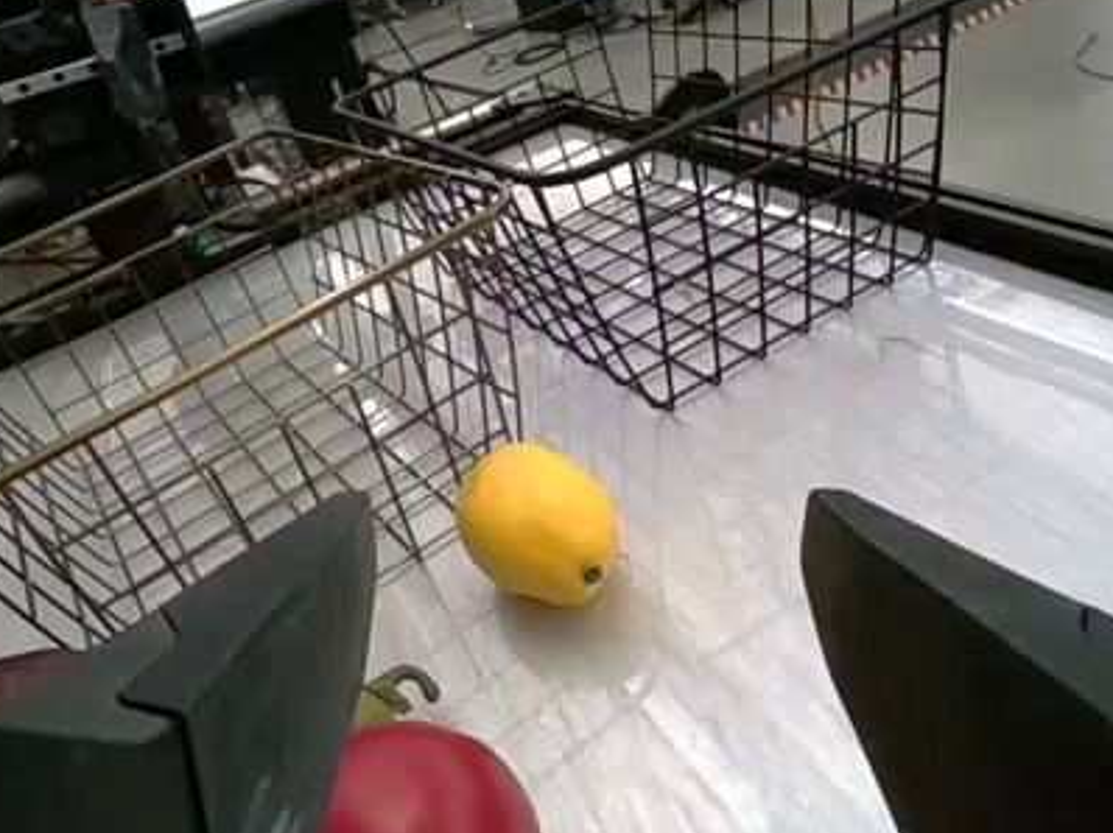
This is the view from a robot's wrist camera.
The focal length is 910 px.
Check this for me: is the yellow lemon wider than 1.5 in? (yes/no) yes
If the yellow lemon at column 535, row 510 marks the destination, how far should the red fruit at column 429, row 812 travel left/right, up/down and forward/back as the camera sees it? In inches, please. 1.0 in right, 2.0 in up and 4.2 in forward
